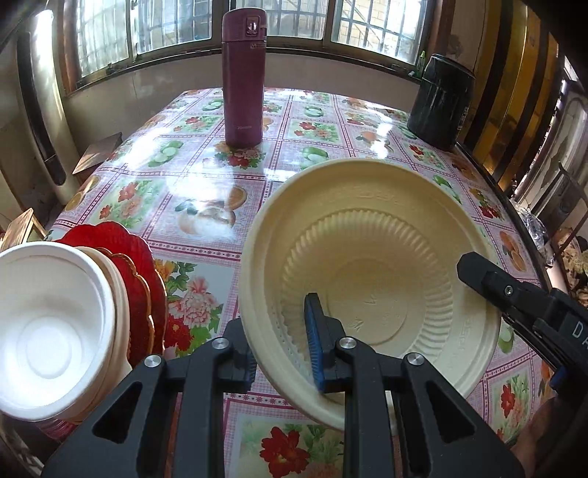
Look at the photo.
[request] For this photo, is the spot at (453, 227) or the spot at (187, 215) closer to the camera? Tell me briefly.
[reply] The spot at (453, 227) sits closer.
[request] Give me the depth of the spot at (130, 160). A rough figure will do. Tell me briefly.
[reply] The camera is 12 inches from the spot at (130, 160).
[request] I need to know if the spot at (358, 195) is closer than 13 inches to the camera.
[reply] Yes.
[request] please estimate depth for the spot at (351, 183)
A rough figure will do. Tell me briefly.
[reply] About 5 inches.
